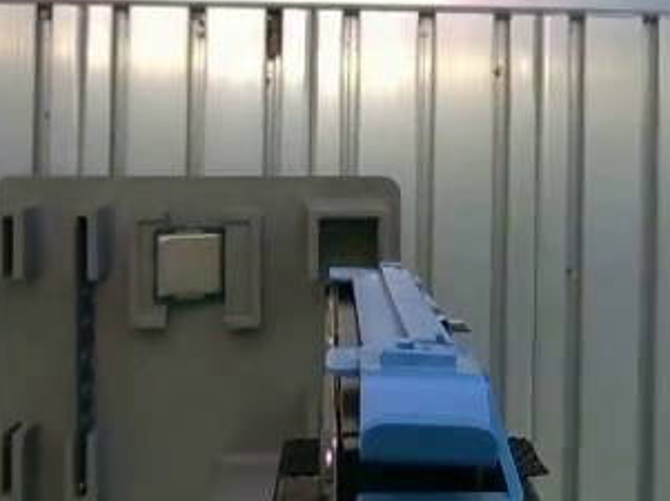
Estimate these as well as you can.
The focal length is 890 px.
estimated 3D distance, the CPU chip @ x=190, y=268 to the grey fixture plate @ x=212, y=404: 0.07m
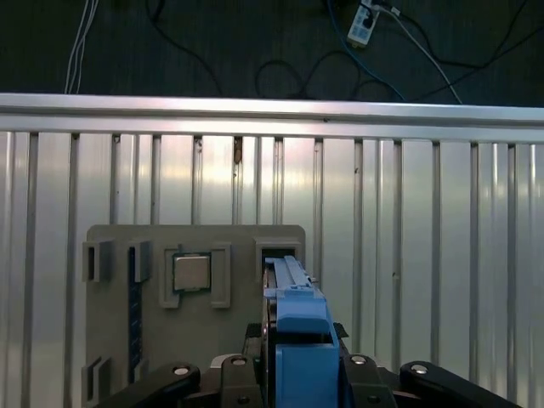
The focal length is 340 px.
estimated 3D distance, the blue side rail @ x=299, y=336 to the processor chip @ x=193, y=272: 0.21m
